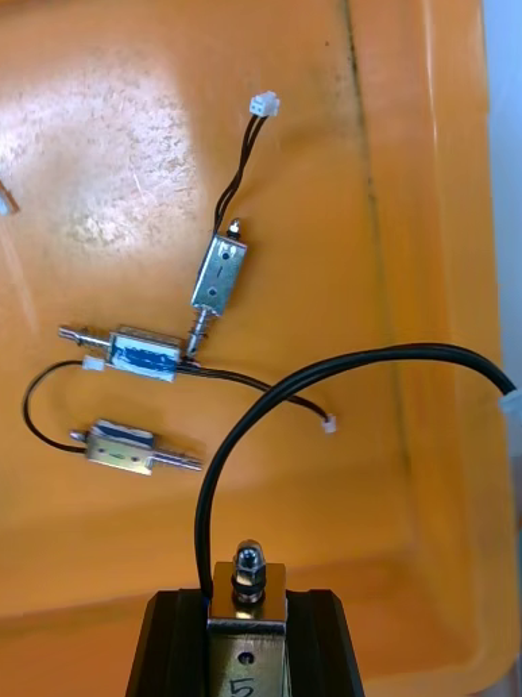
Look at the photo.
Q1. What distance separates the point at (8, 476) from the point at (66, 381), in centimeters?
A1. 6.0 centimeters.

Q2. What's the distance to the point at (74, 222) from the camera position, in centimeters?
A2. 21.7 centimeters.

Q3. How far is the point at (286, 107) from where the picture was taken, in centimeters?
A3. 20.6 centimeters.

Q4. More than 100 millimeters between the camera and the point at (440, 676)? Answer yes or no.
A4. Yes.

